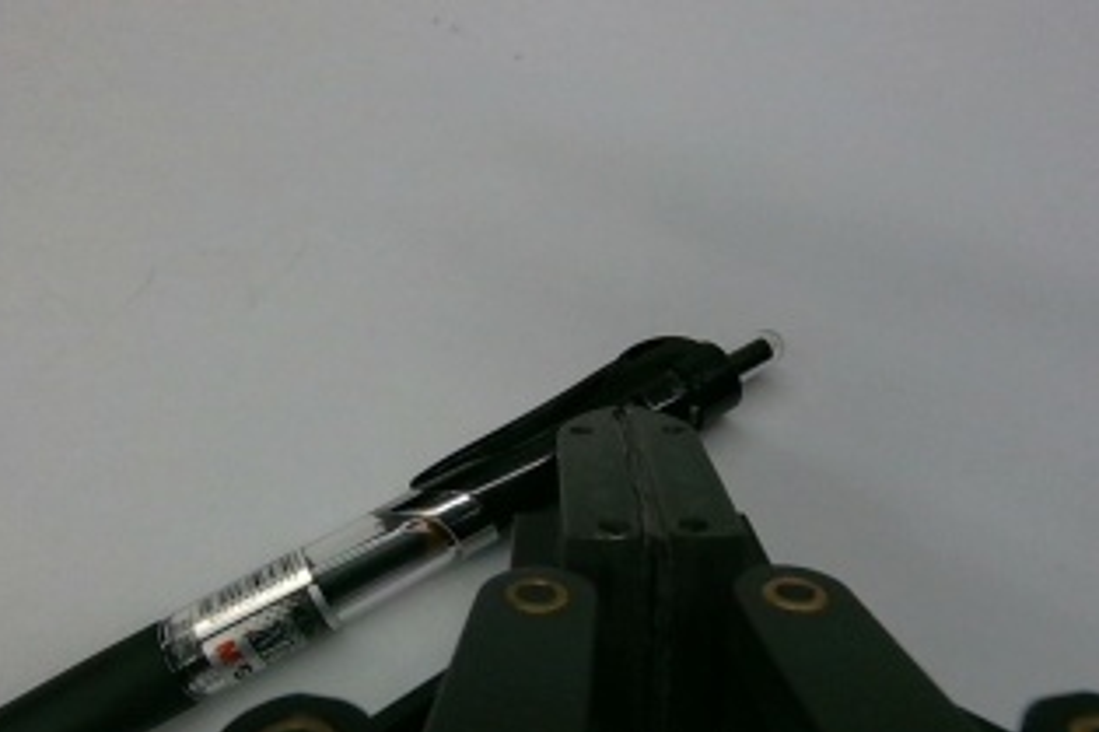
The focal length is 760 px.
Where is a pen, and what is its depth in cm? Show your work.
Position in the image: (232, 632)
Endpoints: (281, 558), (321, 632)
Apparent size = √((321 − 281)² + (632 − 558)²) = 84 px
Actual size ≈ 1.1 cm
Distance = focal length × actual size / apparent size = 760 × 1.1 / 84 = 10.0 cm
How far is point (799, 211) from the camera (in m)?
0.14
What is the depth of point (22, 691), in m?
0.10
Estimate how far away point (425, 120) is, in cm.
14.7
